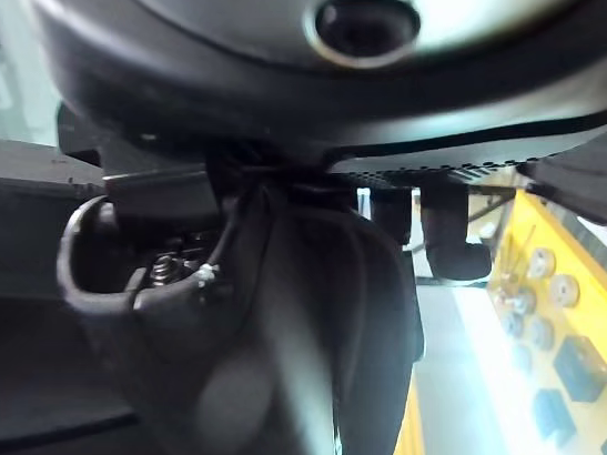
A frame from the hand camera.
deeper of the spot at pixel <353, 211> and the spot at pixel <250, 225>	spot at pixel <353, 211>
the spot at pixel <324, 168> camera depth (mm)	73
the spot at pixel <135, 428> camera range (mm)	139
